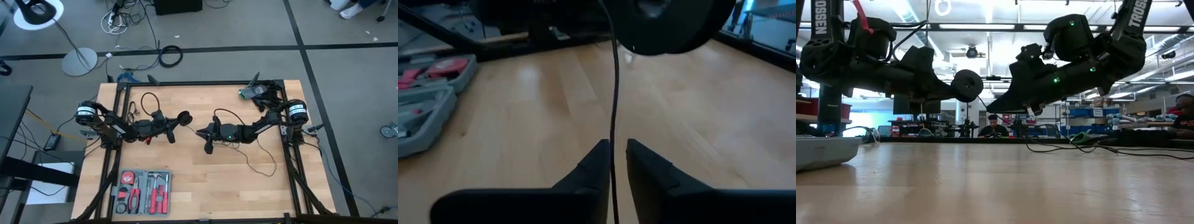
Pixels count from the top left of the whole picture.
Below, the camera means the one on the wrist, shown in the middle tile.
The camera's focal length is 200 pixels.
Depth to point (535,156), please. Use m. 0.213 meters.
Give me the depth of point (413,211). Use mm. Its depth is about 174 millimeters.
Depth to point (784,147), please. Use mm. It's roughly 200 millimeters from the lens.
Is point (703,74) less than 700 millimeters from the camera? Yes
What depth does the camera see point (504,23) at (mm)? I'd estimate 150 millimeters.
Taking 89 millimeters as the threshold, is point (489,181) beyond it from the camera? Yes
